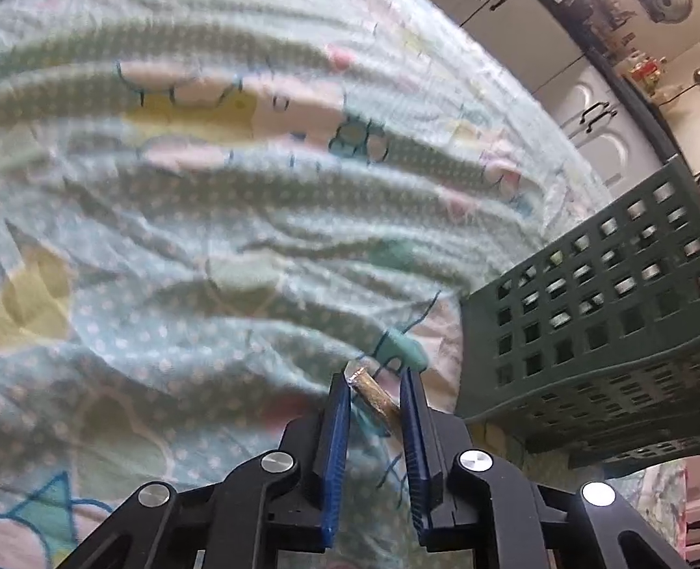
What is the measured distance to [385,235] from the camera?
0.175 meters

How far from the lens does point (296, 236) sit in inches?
5.82

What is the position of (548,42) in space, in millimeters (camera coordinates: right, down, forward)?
(755, -945, 1205)

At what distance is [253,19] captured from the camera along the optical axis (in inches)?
7.53

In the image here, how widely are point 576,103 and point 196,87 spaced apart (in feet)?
4.623

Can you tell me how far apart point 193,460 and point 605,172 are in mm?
1140

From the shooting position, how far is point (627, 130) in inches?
34.25

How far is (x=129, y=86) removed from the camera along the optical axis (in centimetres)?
12.6

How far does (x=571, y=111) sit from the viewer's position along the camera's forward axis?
113.3 centimetres

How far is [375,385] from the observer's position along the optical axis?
0.423ft

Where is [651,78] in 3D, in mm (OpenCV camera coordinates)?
(1355, -955, 1254)

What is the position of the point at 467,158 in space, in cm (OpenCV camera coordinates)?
(7.6, -8.2, 24.4)

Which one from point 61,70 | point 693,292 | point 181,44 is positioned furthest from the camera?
point 181,44

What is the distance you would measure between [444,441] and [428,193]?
14.6 cm

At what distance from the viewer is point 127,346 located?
9.5cm

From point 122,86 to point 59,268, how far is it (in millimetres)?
78

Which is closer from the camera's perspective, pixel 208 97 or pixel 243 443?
pixel 243 443

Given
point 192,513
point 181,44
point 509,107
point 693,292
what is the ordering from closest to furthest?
point 192,513, point 693,292, point 181,44, point 509,107

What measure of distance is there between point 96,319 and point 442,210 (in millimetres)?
176

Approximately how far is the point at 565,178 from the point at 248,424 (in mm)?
431

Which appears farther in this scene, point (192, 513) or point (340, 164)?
point (340, 164)

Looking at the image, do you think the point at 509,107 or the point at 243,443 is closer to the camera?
the point at 243,443

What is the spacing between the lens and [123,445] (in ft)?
0.280
